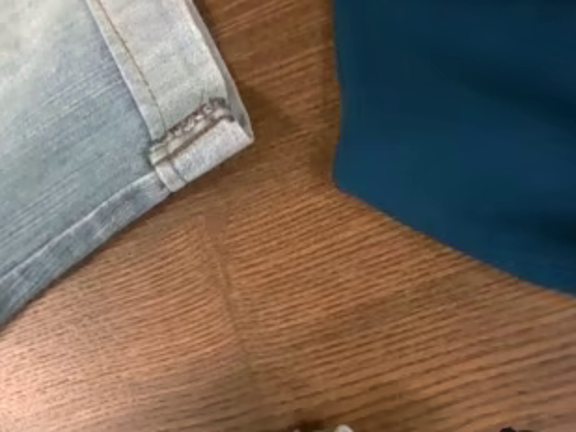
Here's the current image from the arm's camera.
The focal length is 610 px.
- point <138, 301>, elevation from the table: 0.0 in
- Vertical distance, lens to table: 8.3 in
